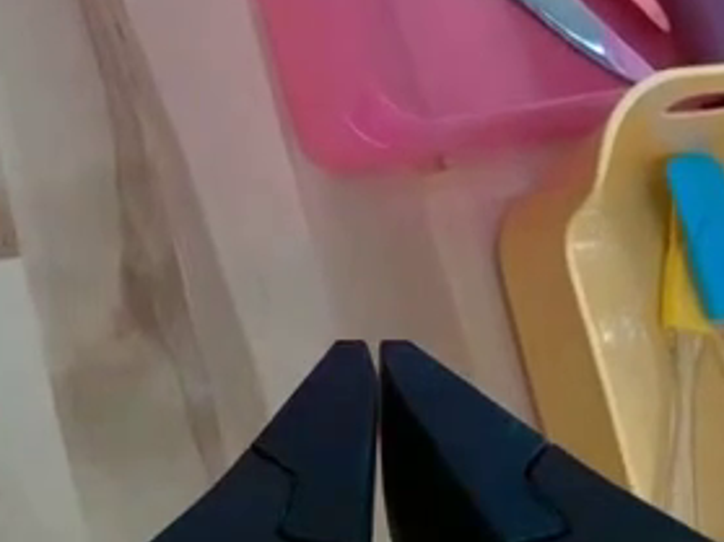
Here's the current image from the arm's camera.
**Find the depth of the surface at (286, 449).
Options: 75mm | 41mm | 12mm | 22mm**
75mm

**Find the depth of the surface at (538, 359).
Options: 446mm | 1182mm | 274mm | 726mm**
274mm

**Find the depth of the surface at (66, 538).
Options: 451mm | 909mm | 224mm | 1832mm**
224mm

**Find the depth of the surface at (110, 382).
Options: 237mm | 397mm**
237mm

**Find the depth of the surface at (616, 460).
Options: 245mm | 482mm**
245mm

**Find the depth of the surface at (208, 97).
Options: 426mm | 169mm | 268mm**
268mm

